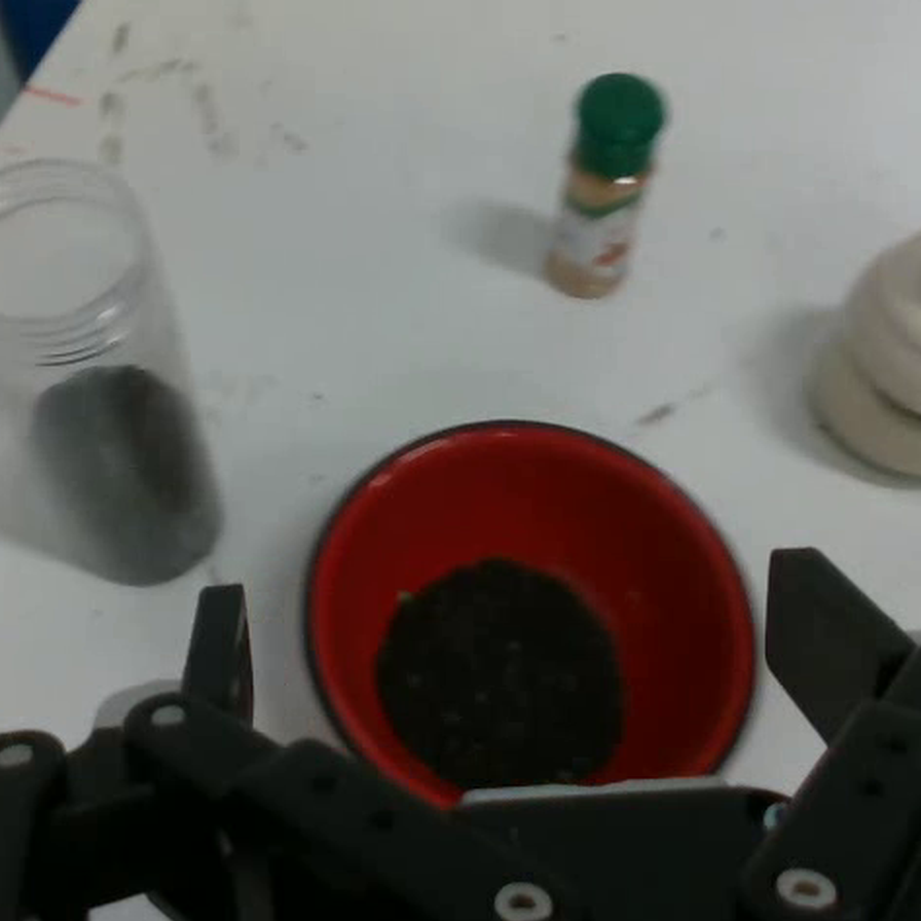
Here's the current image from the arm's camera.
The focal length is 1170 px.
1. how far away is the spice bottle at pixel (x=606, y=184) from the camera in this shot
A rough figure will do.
About 0.47 meters from the camera.
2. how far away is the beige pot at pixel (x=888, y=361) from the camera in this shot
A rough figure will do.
About 0.43 meters from the camera.
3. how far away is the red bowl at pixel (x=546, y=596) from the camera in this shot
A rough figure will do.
About 0.45 meters from the camera.
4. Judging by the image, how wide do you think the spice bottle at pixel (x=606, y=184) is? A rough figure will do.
The spice bottle at pixel (x=606, y=184): about 0.03 meters.
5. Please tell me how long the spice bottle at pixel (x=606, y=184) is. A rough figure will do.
About 0.10 meters, I think.
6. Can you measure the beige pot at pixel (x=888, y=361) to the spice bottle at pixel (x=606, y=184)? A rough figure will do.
0.13 meters
